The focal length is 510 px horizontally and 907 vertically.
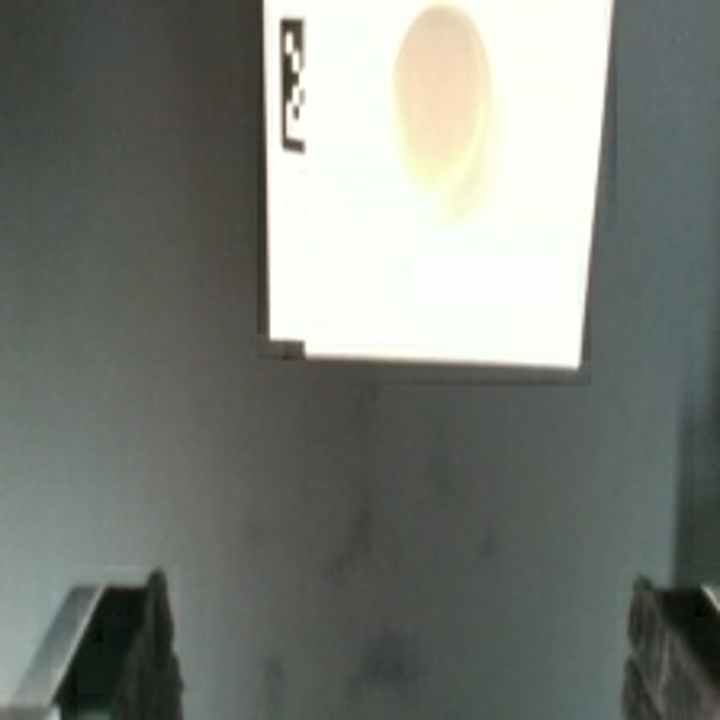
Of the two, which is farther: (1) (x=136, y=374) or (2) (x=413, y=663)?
(2) (x=413, y=663)

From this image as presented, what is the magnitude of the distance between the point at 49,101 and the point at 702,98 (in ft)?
0.67

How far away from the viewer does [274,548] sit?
0.606 feet

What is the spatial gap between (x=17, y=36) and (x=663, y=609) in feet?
0.60

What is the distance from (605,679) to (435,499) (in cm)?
8.2

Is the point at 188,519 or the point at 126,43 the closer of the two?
the point at 126,43

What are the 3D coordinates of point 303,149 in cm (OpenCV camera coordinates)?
(-2.0, -3.7, 16.2)

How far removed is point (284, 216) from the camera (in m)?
0.16

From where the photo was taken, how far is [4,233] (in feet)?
0.53

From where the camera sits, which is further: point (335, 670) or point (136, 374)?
point (335, 670)

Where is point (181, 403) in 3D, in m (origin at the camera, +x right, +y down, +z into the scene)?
(-0.063, 0.009, 0.174)

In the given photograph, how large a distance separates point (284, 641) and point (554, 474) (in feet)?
0.35

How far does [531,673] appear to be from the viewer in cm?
19.7

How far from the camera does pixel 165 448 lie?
0.18m

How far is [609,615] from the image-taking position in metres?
0.19

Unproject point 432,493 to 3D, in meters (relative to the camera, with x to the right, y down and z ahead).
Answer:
(0.024, 0.028, 0.183)

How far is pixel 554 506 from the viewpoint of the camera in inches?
7.30

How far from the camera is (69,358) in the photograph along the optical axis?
0.17 meters

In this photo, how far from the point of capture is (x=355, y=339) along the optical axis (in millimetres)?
174

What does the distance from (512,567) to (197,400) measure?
0.12 meters

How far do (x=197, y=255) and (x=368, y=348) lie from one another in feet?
0.19
